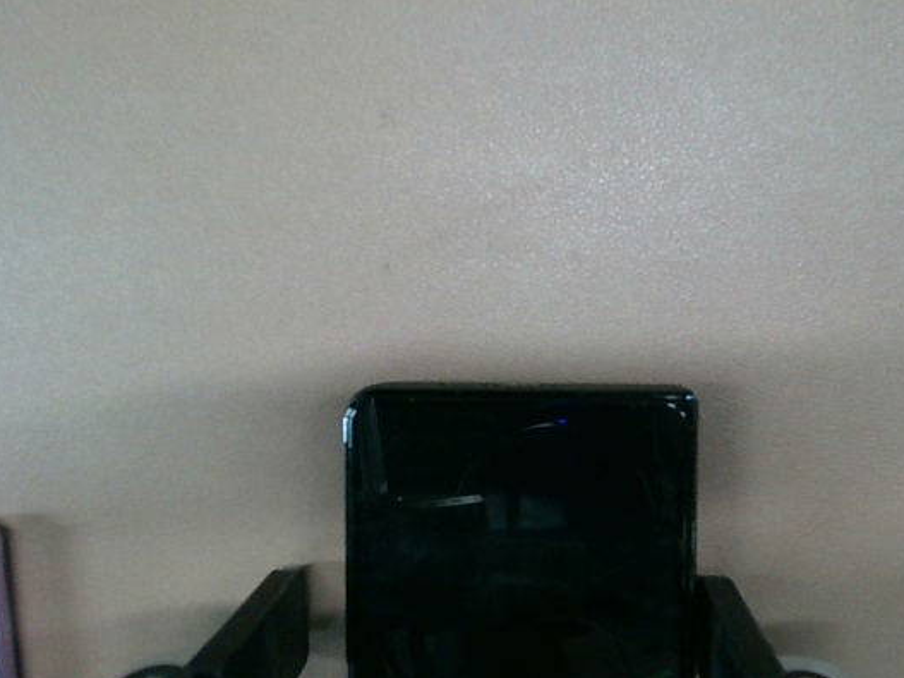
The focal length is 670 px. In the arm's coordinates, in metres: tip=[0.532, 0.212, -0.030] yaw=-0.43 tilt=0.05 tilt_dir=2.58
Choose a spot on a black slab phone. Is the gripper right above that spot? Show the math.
Black slab phone: pixel (525, 536)
Where the gripper would land: (504, 588)
Error right in the picture ~ 0.008 m
Error up in the picture ~ 0.026 m
Picture right, in the arm's axes = (cos(yaw), sin(yaw)) = (cos(-0.43), sin(-0.43)) = (0.909, -0.417)
Picture up, in the arm's axes = (-sin(yaw), cos(yaw)) = (0.417, 0.909)
Move = error right * picture right + error up * picture up = 0.008 * (0.909, -0.417) + 0.026 * (0.417, 0.909) = (0.018, 0.020) m
Target = tip + move = (0.532, 0.212) + (0.018, 0.020) = (0.550, 0.232) m
Distance to move = sqrt(0.018**2 + 0.020**2) = 0.027 m
Lined up (within 0.02 m)? 0.027 >= 0.02, so no
